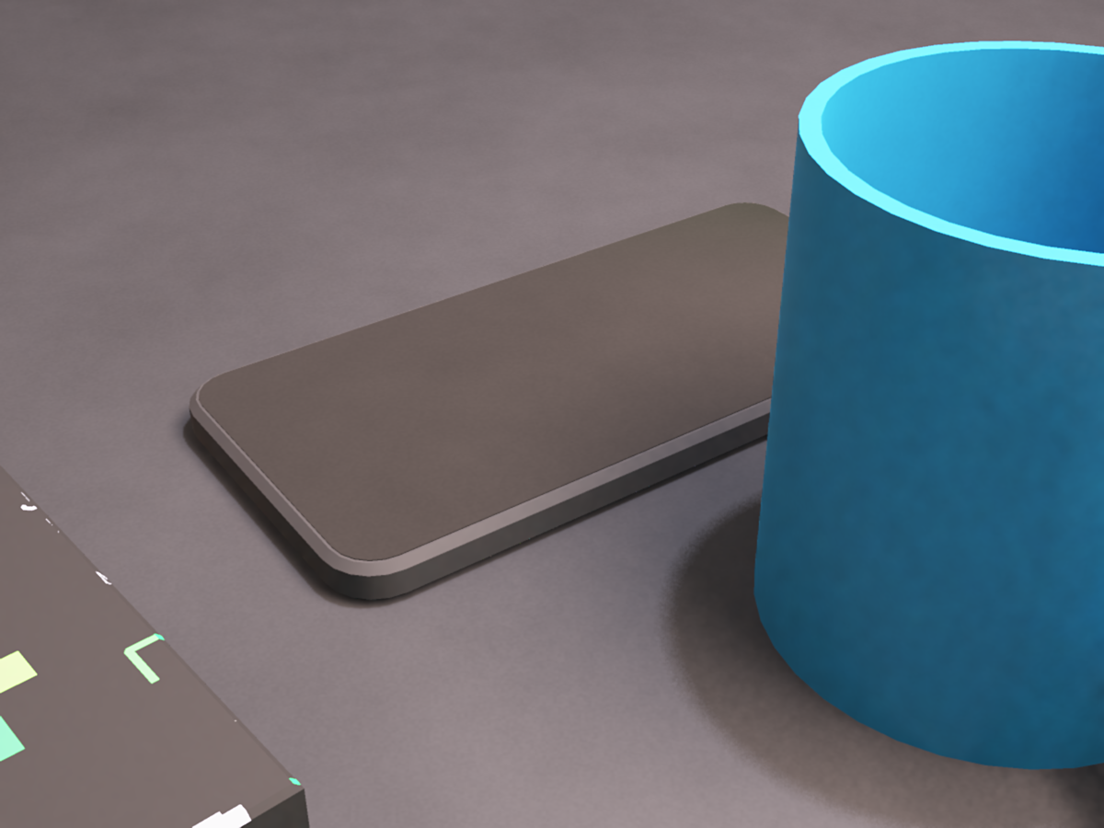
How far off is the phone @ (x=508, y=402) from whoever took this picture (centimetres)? Approx. 27.9 centimetres.
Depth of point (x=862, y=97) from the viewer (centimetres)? Approx. 22.1 centimetres.
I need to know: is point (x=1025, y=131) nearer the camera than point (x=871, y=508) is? No.
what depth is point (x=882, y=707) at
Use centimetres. Approx. 21.7 centimetres.
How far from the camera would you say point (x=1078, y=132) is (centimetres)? Approx. 23.2 centimetres.
